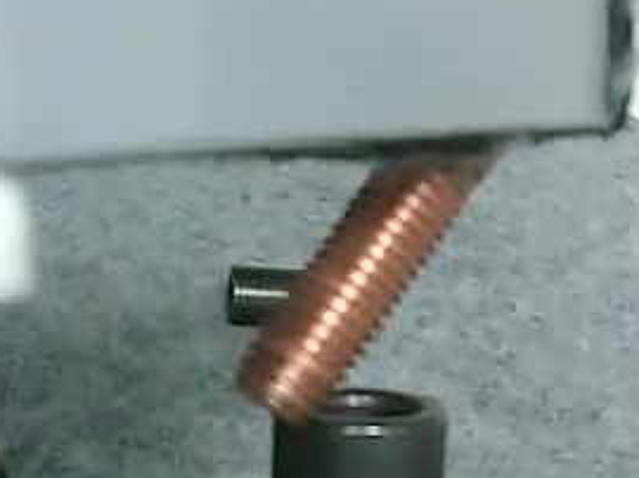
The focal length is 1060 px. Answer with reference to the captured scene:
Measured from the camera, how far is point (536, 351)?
34.2 cm

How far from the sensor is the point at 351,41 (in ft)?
0.24

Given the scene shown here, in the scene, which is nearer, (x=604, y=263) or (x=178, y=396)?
(x=178, y=396)

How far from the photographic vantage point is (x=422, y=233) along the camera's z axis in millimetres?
109

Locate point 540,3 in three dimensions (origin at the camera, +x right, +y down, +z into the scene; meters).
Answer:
(0.018, -0.019, 0.088)

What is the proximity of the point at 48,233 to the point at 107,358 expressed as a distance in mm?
63

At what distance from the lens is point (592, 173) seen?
45.3cm

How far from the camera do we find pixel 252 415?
0.29 metres

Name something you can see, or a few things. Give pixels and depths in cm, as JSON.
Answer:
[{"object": "black sleeve", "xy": [356, 476], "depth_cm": 11.1}]

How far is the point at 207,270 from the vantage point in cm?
34.6

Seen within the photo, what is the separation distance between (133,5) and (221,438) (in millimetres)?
229

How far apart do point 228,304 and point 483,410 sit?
3.27 inches

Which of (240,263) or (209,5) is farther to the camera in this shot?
(240,263)

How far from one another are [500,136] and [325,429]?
3.9cm

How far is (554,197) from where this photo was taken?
1.415 ft

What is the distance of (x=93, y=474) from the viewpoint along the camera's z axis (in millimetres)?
266

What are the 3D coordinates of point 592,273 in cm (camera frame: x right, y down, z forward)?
(10.1, 1.2, 38.8)

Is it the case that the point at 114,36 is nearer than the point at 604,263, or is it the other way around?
the point at 114,36
